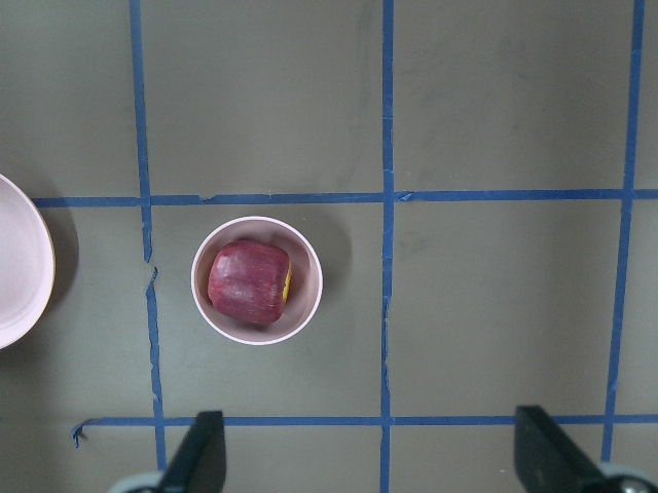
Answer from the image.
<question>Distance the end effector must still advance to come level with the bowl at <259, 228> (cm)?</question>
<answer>30.4</answer>
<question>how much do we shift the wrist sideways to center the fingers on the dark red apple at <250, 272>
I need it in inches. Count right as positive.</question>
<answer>-3.4</answer>
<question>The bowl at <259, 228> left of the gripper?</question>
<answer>yes</answer>
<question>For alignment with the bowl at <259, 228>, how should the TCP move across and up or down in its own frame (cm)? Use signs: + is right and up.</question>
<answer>[-8.3, 4.5]</answer>
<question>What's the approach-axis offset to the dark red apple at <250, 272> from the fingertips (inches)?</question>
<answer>10.5</answer>
